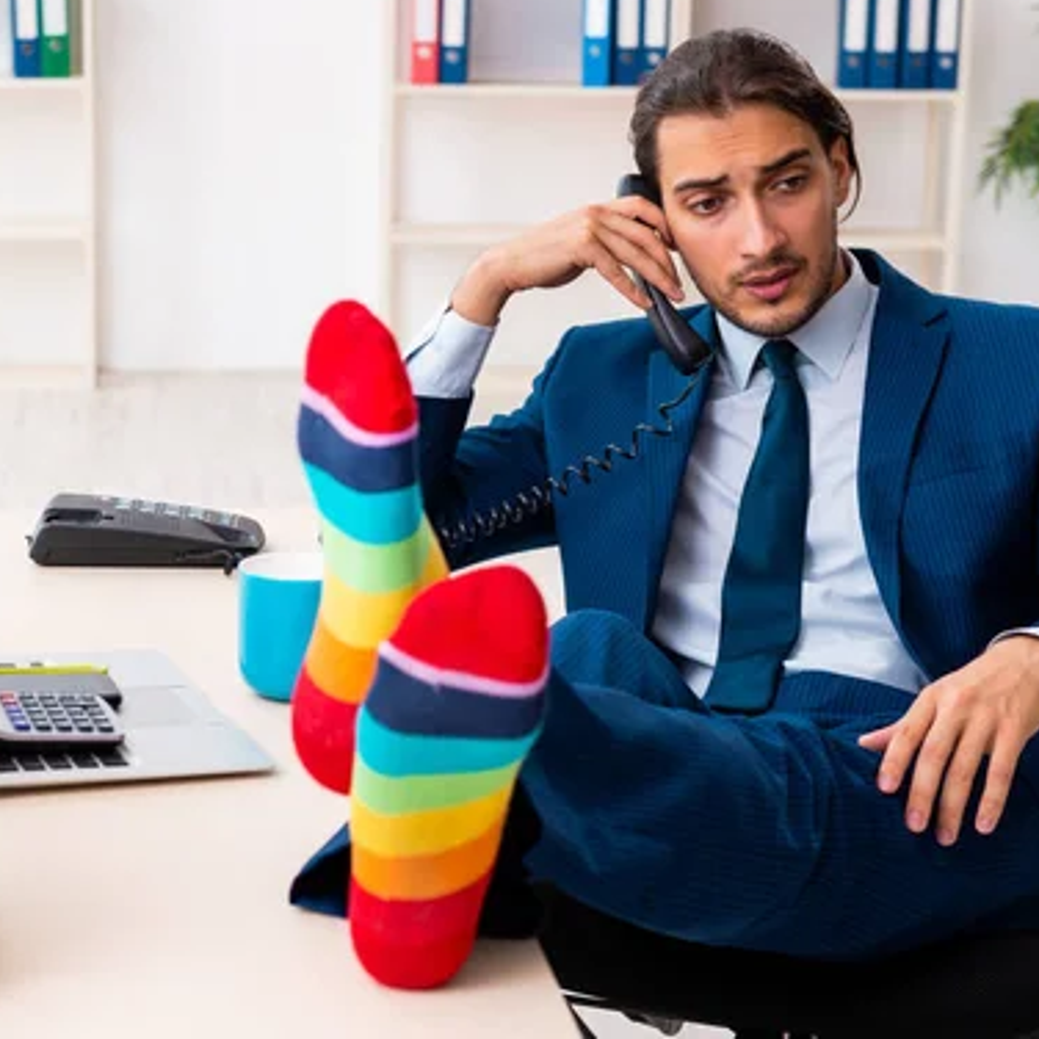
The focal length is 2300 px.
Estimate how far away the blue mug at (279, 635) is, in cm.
150.7
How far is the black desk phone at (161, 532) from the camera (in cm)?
184.8
